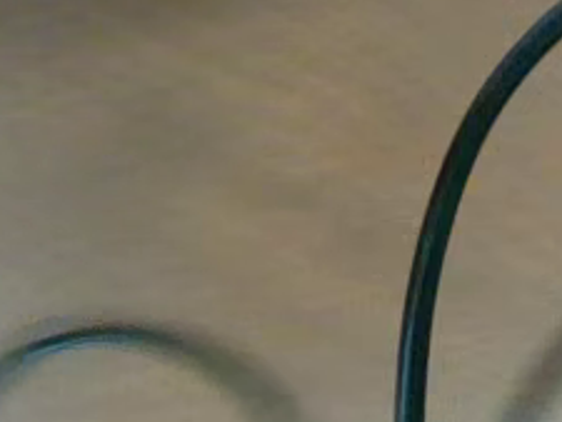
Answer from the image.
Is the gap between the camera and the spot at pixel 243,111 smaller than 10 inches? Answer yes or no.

Yes

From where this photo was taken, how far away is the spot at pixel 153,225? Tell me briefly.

7.8 inches from the camera.

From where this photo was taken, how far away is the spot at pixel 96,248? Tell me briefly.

7.9 inches from the camera.

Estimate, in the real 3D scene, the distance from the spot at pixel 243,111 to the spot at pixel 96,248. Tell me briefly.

Estimated: 1.9 inches.

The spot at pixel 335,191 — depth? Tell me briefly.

Estimated at 7.7 inches.

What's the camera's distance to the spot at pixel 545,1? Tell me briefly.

Estimated at 7.6 inches.

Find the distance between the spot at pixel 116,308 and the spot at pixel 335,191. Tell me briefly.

Around 2.3 inches, point to point.

